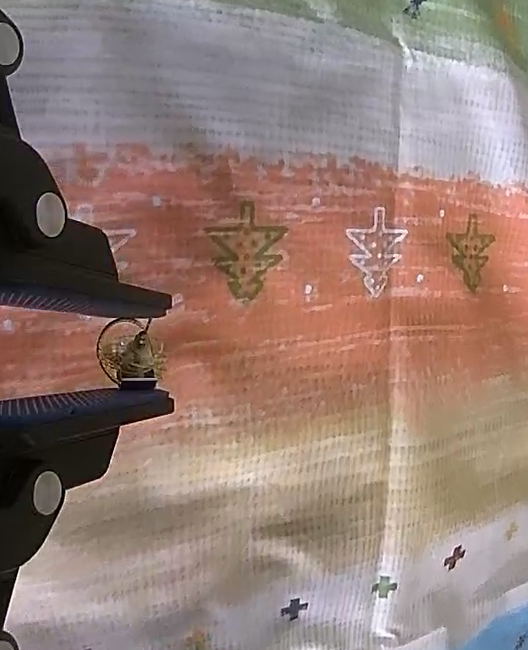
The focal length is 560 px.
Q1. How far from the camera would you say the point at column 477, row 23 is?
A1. 264 mm

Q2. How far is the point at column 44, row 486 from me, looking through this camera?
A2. 76 mm

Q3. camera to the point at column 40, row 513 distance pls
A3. 75 mm

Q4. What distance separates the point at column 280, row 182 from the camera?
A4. 233 mm

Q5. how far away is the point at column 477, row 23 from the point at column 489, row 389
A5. 217 mm

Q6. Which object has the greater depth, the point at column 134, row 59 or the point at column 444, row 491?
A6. the point at column 444, row 491

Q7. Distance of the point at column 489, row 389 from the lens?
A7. 314 mm

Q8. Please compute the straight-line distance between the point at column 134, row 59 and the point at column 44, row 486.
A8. 172 mm

